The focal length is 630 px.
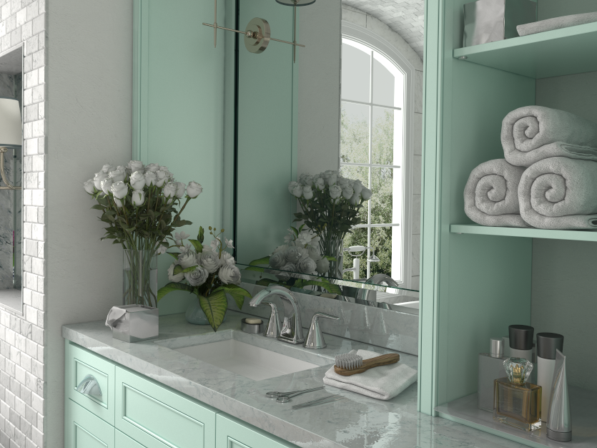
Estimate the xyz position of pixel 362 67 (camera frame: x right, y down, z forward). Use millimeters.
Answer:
(226, -555, 2239)

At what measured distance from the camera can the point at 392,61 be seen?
2.14m

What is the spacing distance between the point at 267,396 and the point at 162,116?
4.74 ft

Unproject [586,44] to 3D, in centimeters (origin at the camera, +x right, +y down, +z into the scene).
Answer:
(62, -39, 136)

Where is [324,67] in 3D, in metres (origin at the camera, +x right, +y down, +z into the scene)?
(0.10, -0.59, 2.38)

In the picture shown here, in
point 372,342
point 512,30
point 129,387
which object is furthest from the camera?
point 372,342

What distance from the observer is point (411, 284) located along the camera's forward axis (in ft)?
6.89

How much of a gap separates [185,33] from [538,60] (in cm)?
165

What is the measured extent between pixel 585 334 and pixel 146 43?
1950mm

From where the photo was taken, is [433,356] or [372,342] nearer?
[433,356]

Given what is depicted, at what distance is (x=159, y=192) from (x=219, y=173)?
364mm

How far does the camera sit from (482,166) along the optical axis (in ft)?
4.73

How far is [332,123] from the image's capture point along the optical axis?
2356 millimetres

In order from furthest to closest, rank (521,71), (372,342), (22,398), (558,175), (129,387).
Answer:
1. (22,398)
2. (372,342)
3. (129,387)
4. (521,71)
5. (558,175)

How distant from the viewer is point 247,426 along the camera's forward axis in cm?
160

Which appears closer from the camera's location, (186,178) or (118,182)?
(118,182)

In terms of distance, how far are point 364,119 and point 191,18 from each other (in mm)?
1002

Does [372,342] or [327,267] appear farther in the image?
[327,267]

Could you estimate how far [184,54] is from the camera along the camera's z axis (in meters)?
2.71

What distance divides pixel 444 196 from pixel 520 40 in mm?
381

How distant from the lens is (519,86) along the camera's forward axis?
170 cm

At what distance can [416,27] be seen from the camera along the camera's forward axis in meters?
2.06

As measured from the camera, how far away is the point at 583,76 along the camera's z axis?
5.45 feet
